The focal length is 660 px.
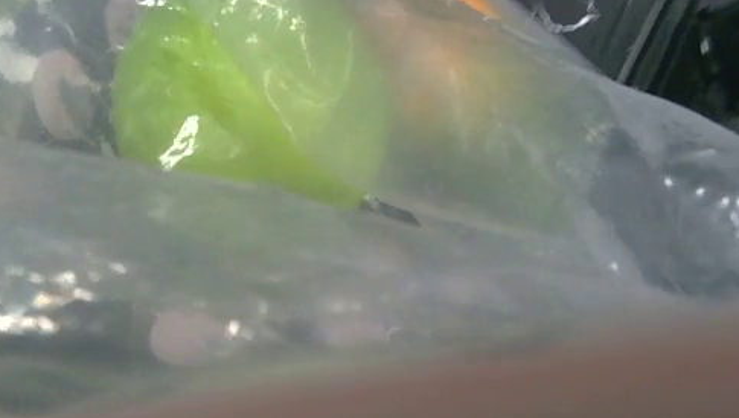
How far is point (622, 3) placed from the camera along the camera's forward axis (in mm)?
392

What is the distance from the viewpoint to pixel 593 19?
373 mm

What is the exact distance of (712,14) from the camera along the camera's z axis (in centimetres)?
41.4

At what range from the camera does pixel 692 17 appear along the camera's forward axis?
1.369 feet

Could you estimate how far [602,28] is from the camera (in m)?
0.38

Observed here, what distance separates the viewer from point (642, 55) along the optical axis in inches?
15.43
